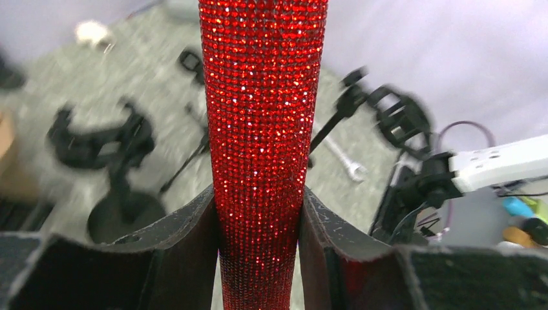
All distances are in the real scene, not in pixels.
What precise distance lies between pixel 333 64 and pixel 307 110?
79.1 cm

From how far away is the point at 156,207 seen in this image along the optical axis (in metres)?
0.44

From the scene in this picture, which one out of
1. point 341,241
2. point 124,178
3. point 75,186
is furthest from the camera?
point 75,186

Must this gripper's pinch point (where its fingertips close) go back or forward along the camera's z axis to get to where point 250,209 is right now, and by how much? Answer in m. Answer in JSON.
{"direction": "back", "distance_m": 0.048}

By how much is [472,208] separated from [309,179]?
45.5 centimetres

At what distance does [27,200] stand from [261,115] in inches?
12.50

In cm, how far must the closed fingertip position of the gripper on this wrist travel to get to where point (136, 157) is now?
22.4

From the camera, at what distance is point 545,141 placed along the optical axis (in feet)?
1.41

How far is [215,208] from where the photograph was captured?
0.11 meters

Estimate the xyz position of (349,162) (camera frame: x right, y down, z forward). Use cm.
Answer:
(17.5, 1.3, 63.8)

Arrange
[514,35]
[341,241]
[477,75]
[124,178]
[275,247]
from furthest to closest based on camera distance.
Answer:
[477,75], [514,35], [124,178], [341,241], [275,247]

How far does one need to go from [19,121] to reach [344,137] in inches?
24.83

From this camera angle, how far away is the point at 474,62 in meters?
0.64

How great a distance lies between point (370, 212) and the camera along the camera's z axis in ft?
1.95

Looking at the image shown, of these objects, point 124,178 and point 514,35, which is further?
point 514,35

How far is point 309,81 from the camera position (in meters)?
0.09

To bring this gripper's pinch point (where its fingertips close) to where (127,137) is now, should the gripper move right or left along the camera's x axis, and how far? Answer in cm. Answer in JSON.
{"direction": "left", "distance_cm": 15.4}

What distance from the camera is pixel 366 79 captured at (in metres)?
0.80

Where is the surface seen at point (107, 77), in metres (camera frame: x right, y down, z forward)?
(-0.324, -0.156, 0.541)

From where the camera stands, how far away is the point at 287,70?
0.08 meters

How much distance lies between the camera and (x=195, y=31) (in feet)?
2.26

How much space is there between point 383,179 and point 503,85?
0.36 m

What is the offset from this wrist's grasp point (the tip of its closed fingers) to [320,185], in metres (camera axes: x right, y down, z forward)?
(0.105, 0.043, 0.434)

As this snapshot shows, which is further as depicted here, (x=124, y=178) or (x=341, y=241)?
(x=124, y=178)

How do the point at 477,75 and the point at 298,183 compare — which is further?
the point at 477,75

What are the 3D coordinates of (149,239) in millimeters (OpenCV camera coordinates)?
(-34, 23, 76)

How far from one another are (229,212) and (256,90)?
0.05 meters
